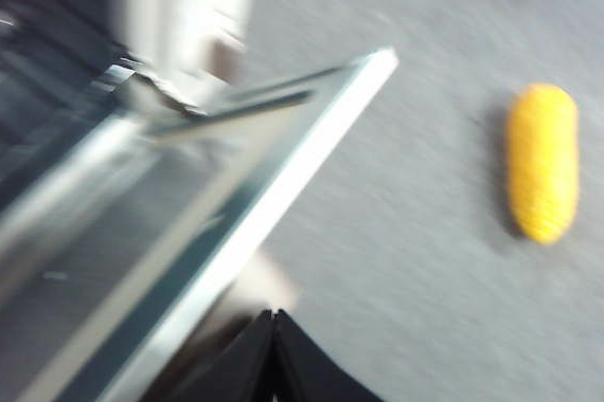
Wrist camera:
### relative position of the yellow elongated corn-like toy at (x=544, y=114) wrt fingertips in gripper coords
It needs 7.8 inches to the right, 1.0 inches up and 10.2 inches forward.

